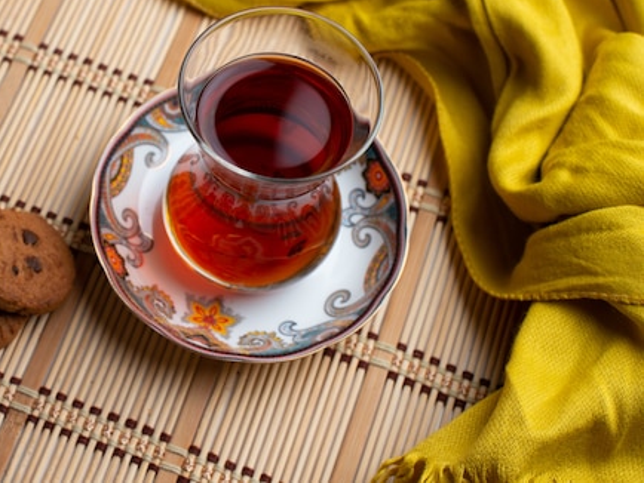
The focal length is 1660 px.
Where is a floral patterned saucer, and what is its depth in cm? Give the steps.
Pixel: (223, 307)
Edges: (89, 215), (389, 289)
Apparent size = sqrt((389 - 89)**2 + (289 - 215)**2) = 309 px
Physical size ~ 10.5 cm
Depth = focal length * physical size / apparent size = 1660 * 10.5 / 309 = 56.4 cm
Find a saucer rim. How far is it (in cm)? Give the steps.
Pixel: (238, 354)
Edges: (89, 212), (389, 292)
Apparent size = sqrt((389 - 89)**2 + (292 - 212)**2) = 310 px
Physical size ~ 10.8 cm
Depth = focal length * physical size / apparent size = 1660 * 10.8 / 310 = 57.8 cm
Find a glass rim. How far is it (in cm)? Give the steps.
Pixel: (291, 14)
Edges: (178, 74), (382, 110)
Apparent size = sqrt((382 - 178)**2 + (110 - 74)**2) = 207 px
Physical size ~ 6.9 cm
Depth = focal length * physical size / apparent size = 1660 * 6.9 / 207 = 55.3 cm
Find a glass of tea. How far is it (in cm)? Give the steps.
Pixel: (267, 144)
Edges: (229, 286), (303, 11)
Apparent size = sqrt((303 - 229)**2 + (286 - 11)**2) = 285 px
Physical size ~ 9.5 cm
Depth = focal length * physical size / apparent size = 1660 * 9.5 / 285 = 55.3 cm
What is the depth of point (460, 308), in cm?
59.3
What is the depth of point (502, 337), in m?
0.589
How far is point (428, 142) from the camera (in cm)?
62.2
